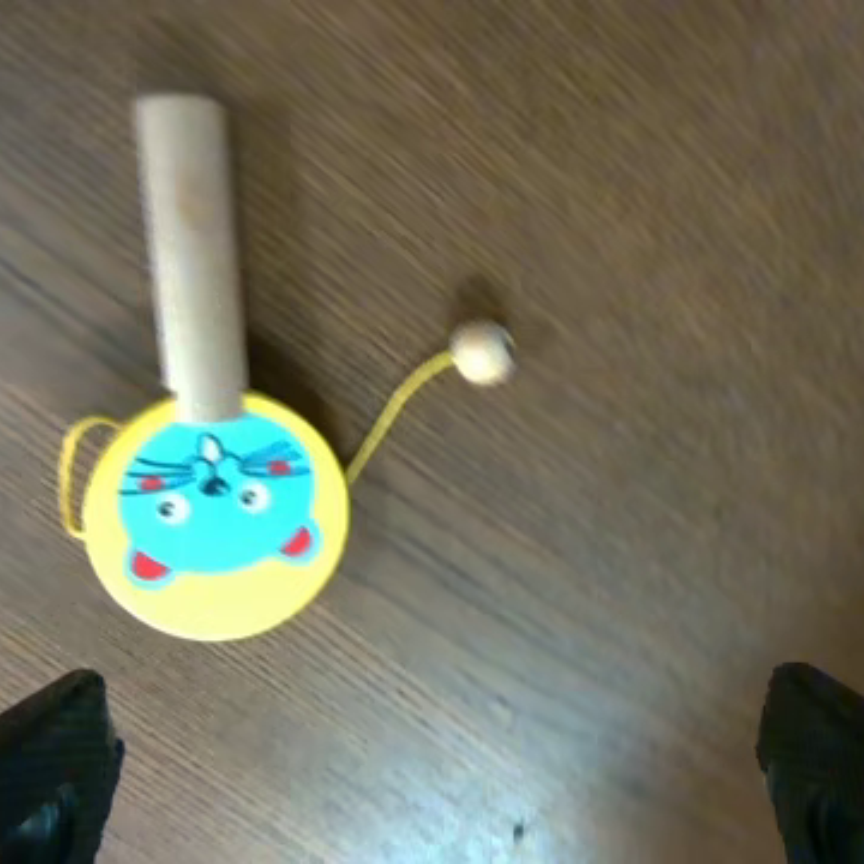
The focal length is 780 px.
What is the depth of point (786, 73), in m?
0.15
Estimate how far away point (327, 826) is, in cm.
19.0
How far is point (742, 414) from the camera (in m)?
0.17
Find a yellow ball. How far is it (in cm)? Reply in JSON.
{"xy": [478, 344], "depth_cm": 15.9}
